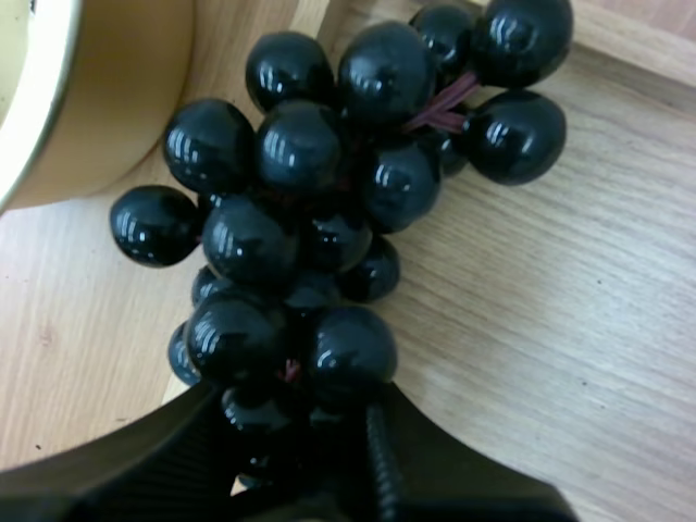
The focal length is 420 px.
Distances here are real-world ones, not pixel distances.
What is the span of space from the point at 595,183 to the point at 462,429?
88 mm

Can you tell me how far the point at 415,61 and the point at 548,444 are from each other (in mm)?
124

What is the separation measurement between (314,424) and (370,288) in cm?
3.5

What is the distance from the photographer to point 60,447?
0.653ft

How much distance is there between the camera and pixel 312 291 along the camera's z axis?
9.7 cm

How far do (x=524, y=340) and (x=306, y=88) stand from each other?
0.10m

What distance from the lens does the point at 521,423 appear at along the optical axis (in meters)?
0.14

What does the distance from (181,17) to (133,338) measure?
12.5 centimetres

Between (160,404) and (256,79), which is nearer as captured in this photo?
(256,79)

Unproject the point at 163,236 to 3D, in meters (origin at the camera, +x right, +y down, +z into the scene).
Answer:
(-0.042, -0.006, 0.094)

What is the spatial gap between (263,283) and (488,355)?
8.2 cm

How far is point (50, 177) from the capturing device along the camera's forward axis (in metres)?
0.11

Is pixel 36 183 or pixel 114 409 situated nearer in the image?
pixel 36 183

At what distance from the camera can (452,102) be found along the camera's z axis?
9.3 cm

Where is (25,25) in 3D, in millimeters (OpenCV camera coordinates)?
(-123, -91, 159)

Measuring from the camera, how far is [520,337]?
131mm

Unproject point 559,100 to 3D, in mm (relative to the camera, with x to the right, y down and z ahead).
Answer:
(58, -46, 115)

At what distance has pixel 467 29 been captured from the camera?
9.0 centimetres

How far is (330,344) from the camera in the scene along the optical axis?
0.09 m

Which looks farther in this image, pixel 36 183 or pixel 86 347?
pixel 86 347

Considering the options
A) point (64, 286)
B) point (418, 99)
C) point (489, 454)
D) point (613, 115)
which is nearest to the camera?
point (418, 99)

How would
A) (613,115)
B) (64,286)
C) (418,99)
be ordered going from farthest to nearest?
(64,286), (613,115), (418,99)

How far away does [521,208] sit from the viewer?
0.405 ft
